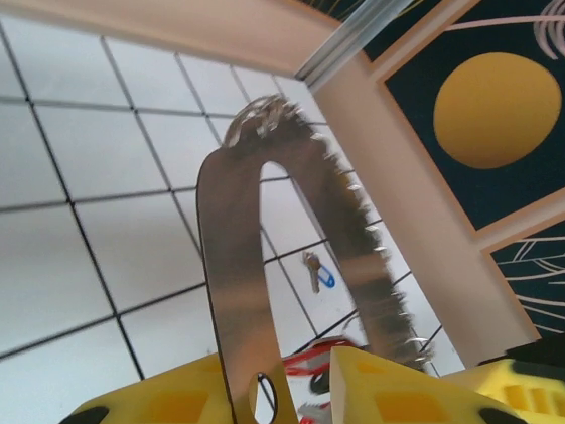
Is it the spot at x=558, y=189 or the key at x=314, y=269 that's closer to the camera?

key at x=314, y=269

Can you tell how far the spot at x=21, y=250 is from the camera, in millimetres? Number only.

282

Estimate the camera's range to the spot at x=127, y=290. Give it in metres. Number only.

0.319

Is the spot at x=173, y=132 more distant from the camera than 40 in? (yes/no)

no

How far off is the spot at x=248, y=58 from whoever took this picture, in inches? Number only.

25.7

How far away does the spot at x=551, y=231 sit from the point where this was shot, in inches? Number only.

23.3

